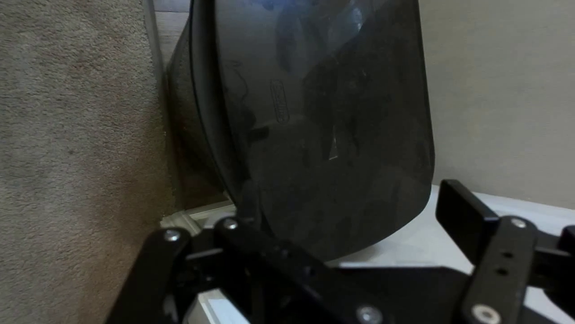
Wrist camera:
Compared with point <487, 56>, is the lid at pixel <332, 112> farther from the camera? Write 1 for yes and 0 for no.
0
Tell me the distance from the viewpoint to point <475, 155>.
74.8 cm
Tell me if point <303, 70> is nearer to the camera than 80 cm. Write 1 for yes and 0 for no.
1
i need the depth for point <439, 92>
80.4 cm
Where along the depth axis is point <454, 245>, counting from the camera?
51.3 cm
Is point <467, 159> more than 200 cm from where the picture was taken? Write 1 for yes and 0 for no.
0
